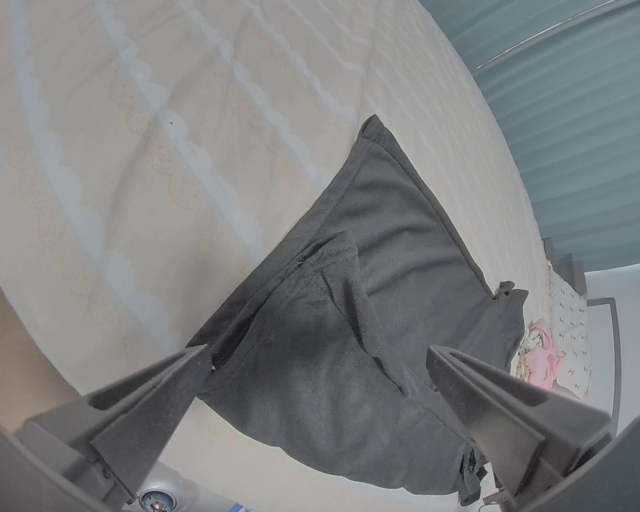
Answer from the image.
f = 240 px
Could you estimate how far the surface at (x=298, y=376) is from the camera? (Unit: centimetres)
From where the picture was taken, the surface at (x=298, y=376) is about 14.8 centimetres away.

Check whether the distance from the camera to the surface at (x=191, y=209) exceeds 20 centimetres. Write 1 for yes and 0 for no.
0

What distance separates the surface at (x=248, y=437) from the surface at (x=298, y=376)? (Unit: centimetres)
The vector from the surface at (x=248, y=437) to the surface at (x=298, y=376) has a length of 5.3 centimetres.

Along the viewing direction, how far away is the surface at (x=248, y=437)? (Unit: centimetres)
The surface at (x=248, y=437) appears at a camera distance of 12.9 centimetres.

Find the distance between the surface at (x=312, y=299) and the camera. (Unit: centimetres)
In this image, the depth of the surface at (x=312, y=299) is roughly 16.4 centimetres.

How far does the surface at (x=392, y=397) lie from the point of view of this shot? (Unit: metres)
The estimated depth of the surface at (x=392, y=397) from the camera is 0.194 metres.

